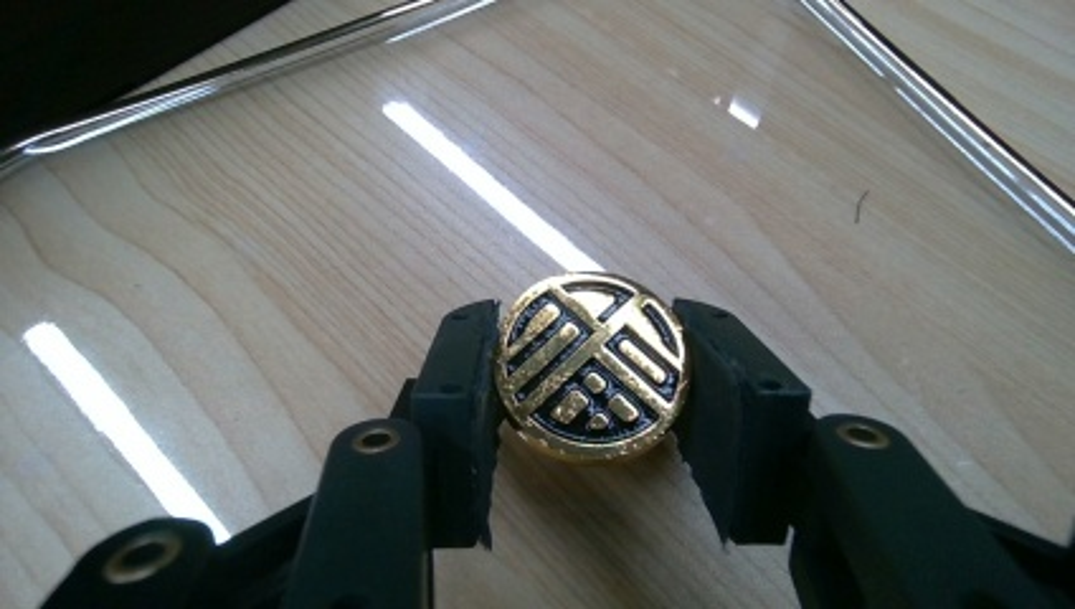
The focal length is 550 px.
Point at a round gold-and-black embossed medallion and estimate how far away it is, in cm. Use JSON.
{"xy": [592, 351], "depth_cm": 8.9}
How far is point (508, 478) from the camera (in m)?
0.111
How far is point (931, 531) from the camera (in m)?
0.051
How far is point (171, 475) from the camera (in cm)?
11.1
